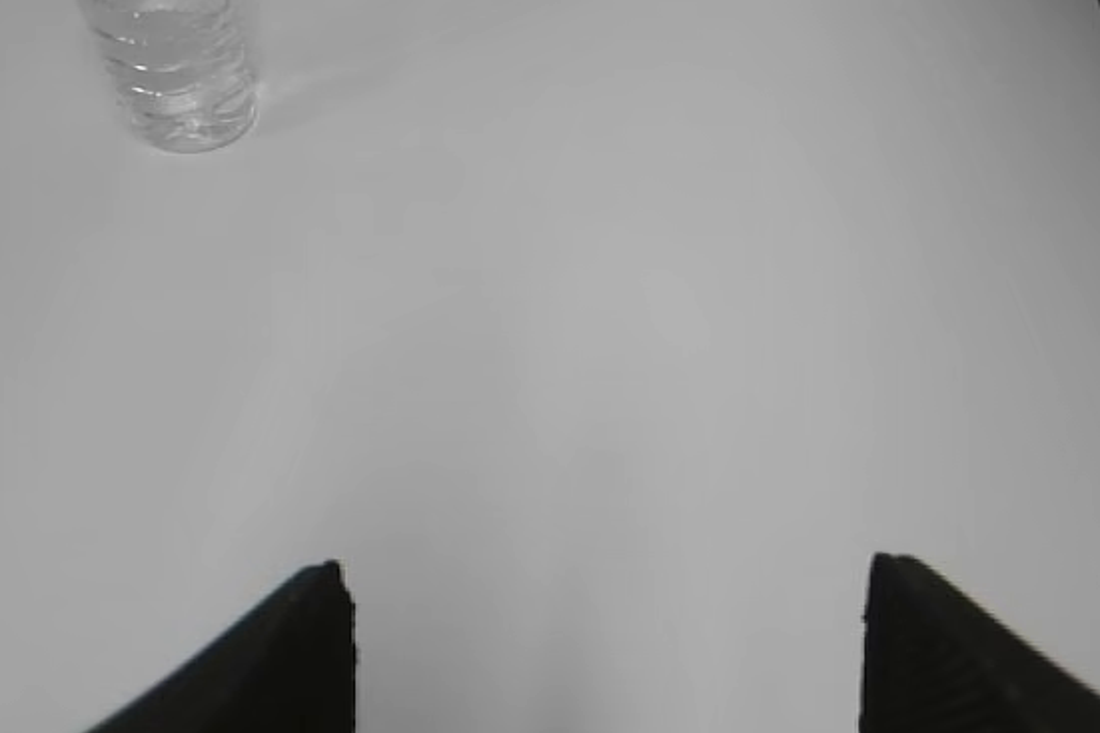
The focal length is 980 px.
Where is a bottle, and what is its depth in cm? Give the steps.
Pixel: (168, 34)
Opposite edges: (110, 73), (243, 37)
Size in pixels = sqrt((243 - 110)^2 + (73 - 37)^2) = 138 px
Actual size: about 6.6 cm
Depth = focal length * actual size / size in pixels = 980 * 6.6 / 138 = 46.9 cm
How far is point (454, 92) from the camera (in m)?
0.533
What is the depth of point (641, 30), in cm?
58.4
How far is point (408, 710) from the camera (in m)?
0.343
